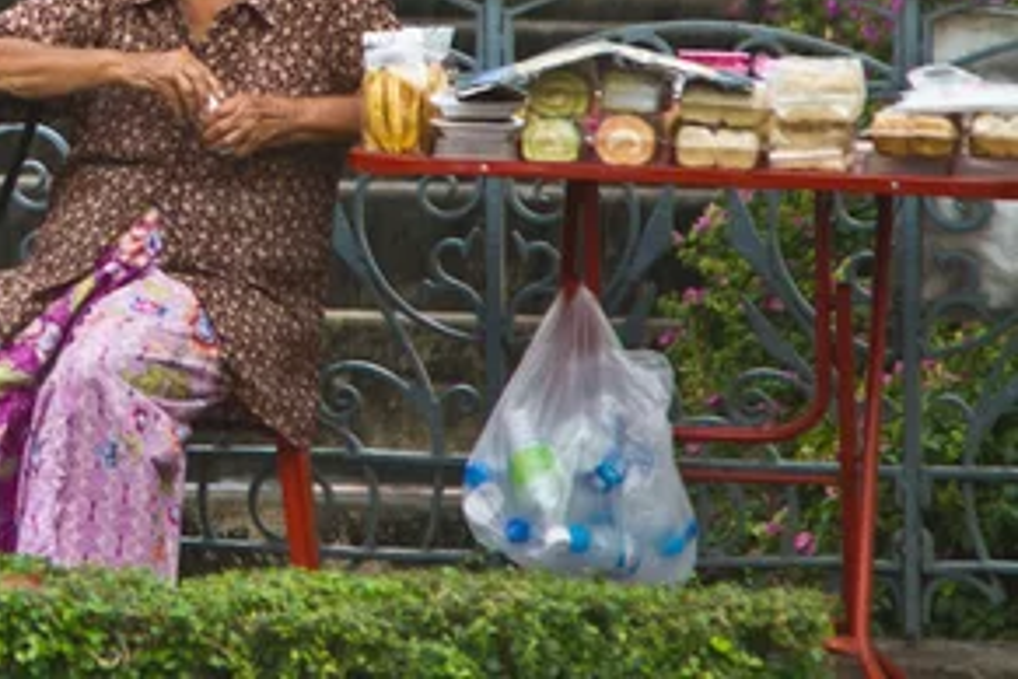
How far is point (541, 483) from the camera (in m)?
10.676
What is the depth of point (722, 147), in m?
10.106
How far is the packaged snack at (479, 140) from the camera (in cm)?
1041.0
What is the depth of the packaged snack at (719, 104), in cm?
1012.8
